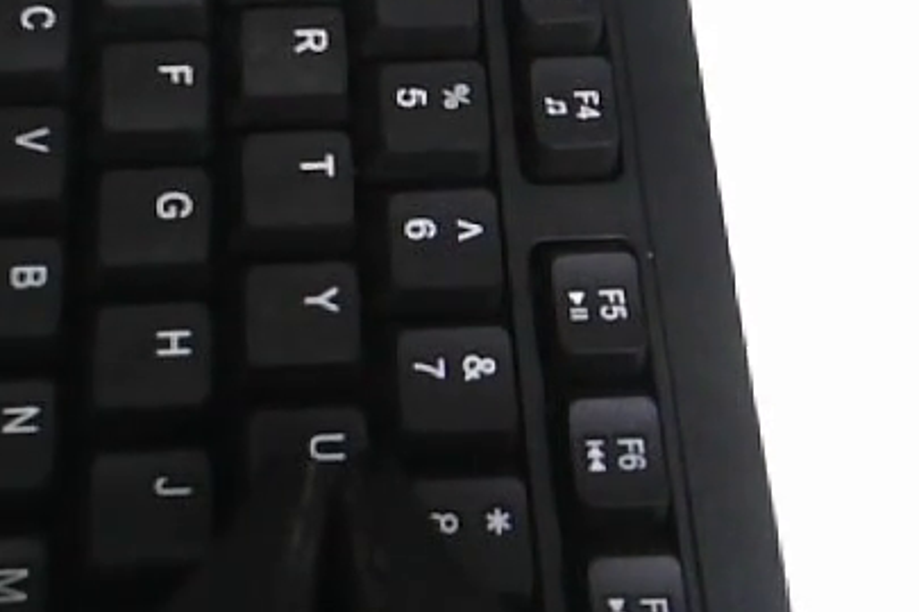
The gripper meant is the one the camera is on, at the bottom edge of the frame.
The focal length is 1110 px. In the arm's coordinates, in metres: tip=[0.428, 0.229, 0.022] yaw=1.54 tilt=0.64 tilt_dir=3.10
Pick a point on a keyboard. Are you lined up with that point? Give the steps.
Keyboard: at (153, 139)
Where the gripper would land if lowered vertically: (325, 594)
Error right in the image ≈ -0.024 m
Error up in the image ≈ 0.058 m
Image right, in the arm's axes = (cos(yaw), sin(yaw)) = (cos(1.54), sin(1.54)) = (0.031, 1.000)
Image up, in the arm's axes = (-sin(yaw), cos(yaw)) = (-1.000, 0.031)
Move = error right × image right + error up × image up = -0.024 × (0.031, 1.000) + 0.058 × (-1.000, 0.031) = (-0.059, -0.022) m
Goal = tip + move = (0.428, 0.229) + (-0.059, -0.022) = (0.369, 0.207) m
Distance to move = √((-0.059)² + (-0.022)²) = 0.063 m
Lined up (within 0.02 m)? 0.063 ≥ 0.02, so no
